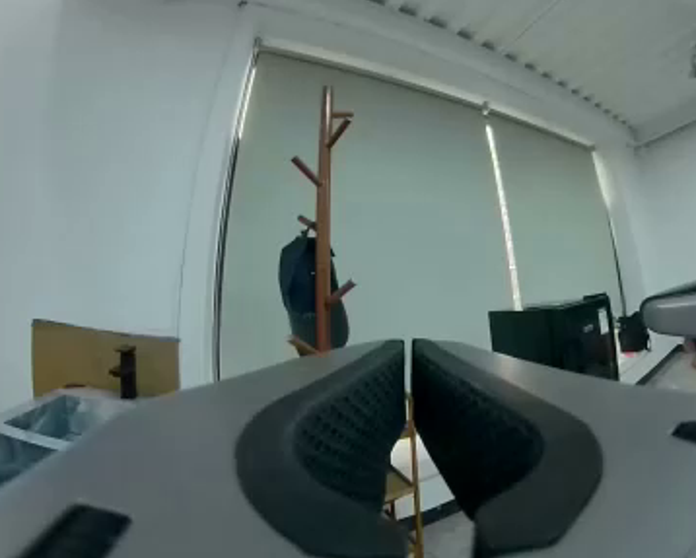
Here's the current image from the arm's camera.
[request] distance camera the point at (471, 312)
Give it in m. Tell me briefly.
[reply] The range from the camera to the point at (471, 312) is 1.76 metres.
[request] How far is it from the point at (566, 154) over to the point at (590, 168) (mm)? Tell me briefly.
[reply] From the point at (566, 154) to the point at (590, 168) it is 476 millimetres.
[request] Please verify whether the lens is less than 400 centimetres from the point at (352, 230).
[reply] yes
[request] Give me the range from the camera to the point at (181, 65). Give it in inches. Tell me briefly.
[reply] The point at (181, 65) lies at roughly 47 inches from the camera.
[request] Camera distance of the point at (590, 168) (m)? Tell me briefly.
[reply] The point at (590, 168) sits 2.41 metres from the camera.
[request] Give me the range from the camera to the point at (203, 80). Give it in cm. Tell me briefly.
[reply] The camera is separated from the point at (203, 80) by 123 centimetres.
